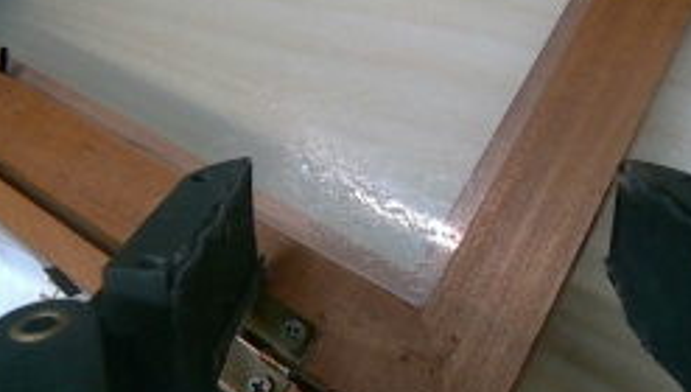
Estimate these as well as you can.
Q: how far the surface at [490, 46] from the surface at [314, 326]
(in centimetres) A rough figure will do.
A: It comes to 9 centimetres.
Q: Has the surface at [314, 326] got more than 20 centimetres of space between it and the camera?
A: No.
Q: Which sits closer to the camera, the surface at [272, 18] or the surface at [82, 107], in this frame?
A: The nearer one is the surface at [82, 107].
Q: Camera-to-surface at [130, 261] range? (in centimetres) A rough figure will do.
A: About 7 centimetres.
